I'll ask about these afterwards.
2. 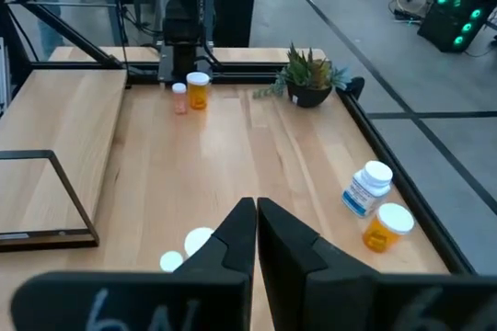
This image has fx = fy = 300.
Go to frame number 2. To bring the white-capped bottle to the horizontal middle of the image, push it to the left.
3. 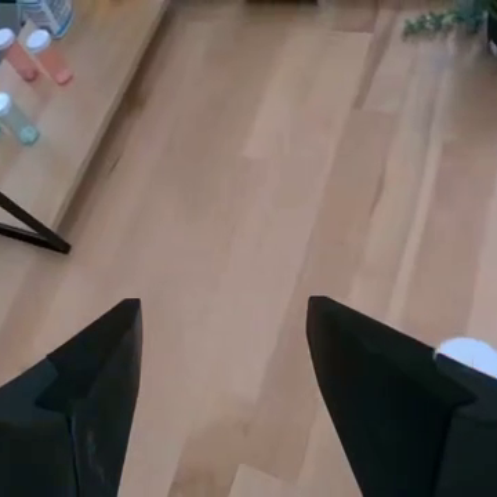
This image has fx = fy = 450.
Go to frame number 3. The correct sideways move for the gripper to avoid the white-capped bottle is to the right.
